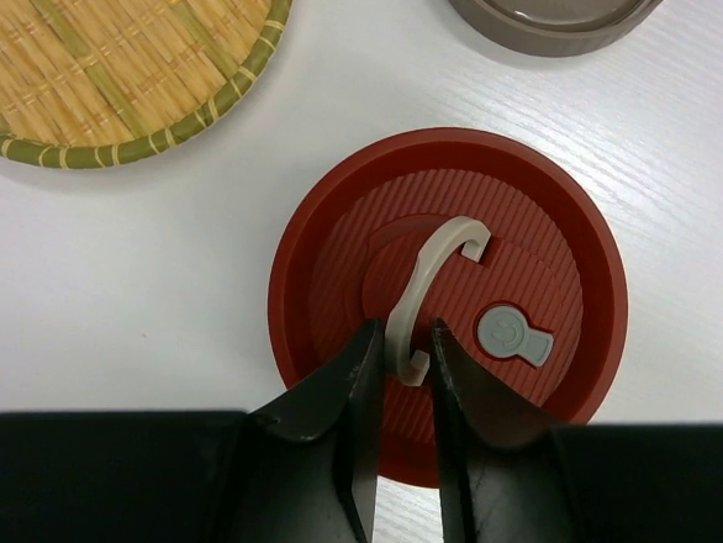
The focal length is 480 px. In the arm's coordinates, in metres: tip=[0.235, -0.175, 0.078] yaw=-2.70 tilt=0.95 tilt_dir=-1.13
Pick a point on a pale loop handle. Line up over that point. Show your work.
Pale loop handle: at (464, 231)
Spot straight below the gripper: (404, 331)
Gap right in the picture ≈ 0.018 m
Gap up in the picture ≈ 0.029 m
Picture right, in the arm's axes = (cos(yaw), sin(yaw)) = (cos(-2.70), sin(-2.70)) = (-0.904, -0.427)
Picture up, in the arm's axes = (-sin(yaw), cos(yaw)) = (0.427, -0.904)
Move = gap right × picture right + gap up × picture up = 0.018 × (-0.904, -0.427) + 0.029 × (0.427, -0.904) = (-0.004, -0.034) m
Target = tip + move = (0.235, -0.175) + (-0.004, -0.034) = (0.231, -0.209) m
Distance to move = √((-0.004)² + (-0.034)²) = 0.034 m
Already lined up (within 0.02 m)? 0.034 ≥ 0.02, so no
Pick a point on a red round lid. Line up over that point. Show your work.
Red round lid: at (549, 268)
Spot straight below the gripper: (404, 331)
Gap right in the picture ≈ 0.048 m
Gap up in the picture ≈ 0.019 m
Picture right, in the arm's axes = (cos(yaw), sin(yaw)) = (cos(-2.70), sin(-2.70)) = (-0.904, -0.427)
Picture up, in the arm's axes = (-sin(yaw), cos(yaw)) = (0.427, -0.904)
Move = gap right × picture right + gap up × picture up = 0.048 × (-0.904, -0.427) + 0.019 × (0.427, -0.904) = (-0.035, -0.038) m
Target = tip + move = (0.235, -0.175) + (-0.035, -0.038) = (0.200, -0.213) m
Distance to move = √((-0.035)² + (-0.038)²) = 0.052 m
Already lined up (within 0.02 m)? 0.052 ≥ 0.02, so no
